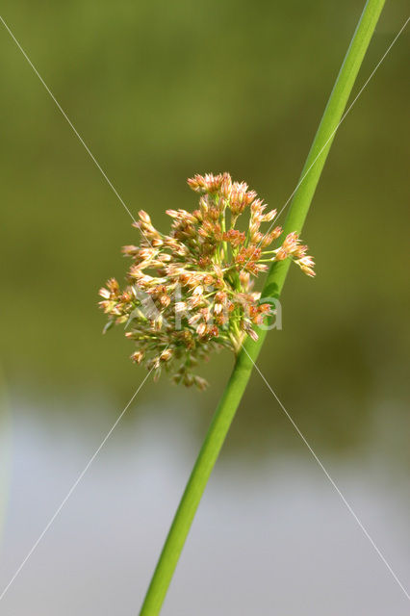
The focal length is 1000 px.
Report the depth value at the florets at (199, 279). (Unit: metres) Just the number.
0.124
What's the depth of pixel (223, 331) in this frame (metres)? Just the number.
0.126
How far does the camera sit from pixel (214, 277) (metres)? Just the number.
0.126
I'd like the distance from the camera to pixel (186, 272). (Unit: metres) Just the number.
0.124
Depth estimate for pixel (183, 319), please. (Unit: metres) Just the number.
0.130
